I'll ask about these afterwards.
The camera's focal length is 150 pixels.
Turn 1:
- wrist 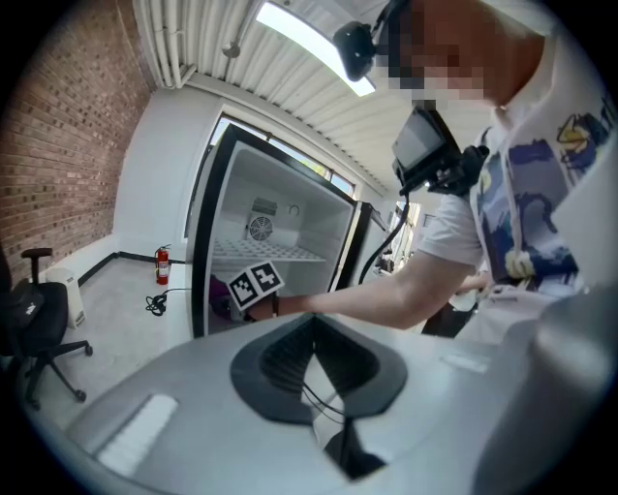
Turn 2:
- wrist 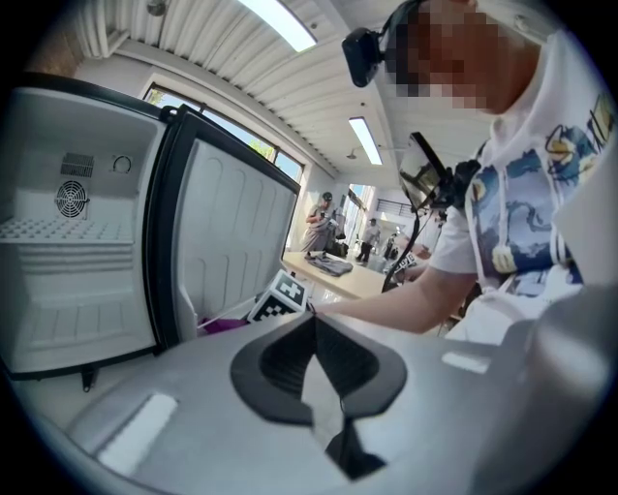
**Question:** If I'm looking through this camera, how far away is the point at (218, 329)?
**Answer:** 0.23 m

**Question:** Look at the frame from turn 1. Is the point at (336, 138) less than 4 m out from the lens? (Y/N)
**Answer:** Y

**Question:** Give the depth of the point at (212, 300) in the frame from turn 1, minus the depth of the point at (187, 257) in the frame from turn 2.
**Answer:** 0.14 m

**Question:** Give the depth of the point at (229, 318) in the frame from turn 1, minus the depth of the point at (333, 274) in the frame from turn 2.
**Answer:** -0.74 m

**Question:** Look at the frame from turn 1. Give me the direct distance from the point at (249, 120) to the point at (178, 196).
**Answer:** 1.61 m

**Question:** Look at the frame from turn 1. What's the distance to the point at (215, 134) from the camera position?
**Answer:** 1.67 m

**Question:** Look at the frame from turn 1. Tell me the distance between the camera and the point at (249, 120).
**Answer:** 1.82 m

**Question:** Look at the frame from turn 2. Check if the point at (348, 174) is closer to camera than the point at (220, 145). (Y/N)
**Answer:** N

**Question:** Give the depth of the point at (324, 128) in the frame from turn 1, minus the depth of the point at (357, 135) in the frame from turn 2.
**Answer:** 0.50 m

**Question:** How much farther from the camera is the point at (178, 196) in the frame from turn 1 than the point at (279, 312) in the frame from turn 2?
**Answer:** 1.38 m

